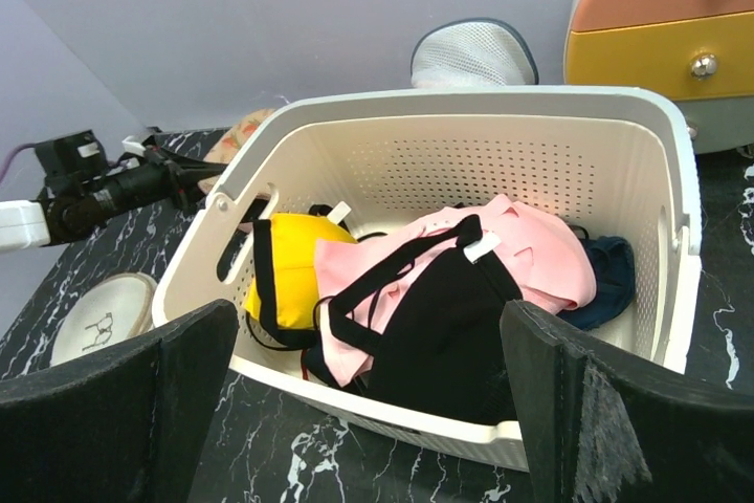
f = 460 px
Input: which way does the white perforated plastic basket at (581, 149) need to move to get to the bag at (439, 376)? left or right?
Output: Left.
Input: Assuming the bag at (439, 376) stays put, should the white perforated plastic basket at (581, 149) be carried down or up in the picture to reach it?
Output: Down.
Input: Is it true that advancing the gripper 350 mm would make its fingertips undershoot the white perforated plastic basket at (581, 149)? (Y/N)
Output: N.
